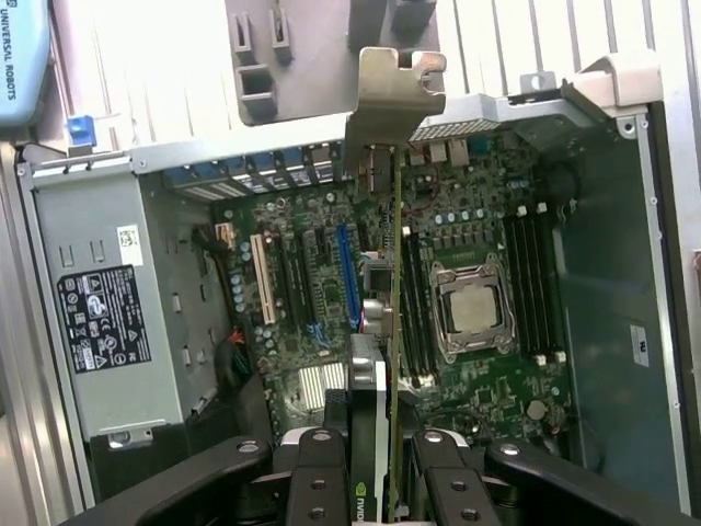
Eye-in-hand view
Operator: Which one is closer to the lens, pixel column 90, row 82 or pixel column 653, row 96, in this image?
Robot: pixel column 653, row 96
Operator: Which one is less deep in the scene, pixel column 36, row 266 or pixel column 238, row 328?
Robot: pixel column 36, row 266
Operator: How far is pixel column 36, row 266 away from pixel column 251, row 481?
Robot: 25.7cm
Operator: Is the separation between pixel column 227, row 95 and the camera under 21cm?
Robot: no
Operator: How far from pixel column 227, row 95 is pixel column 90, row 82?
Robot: 13.8cm
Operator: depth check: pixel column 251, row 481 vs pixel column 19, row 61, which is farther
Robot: pixel column 19, row 61
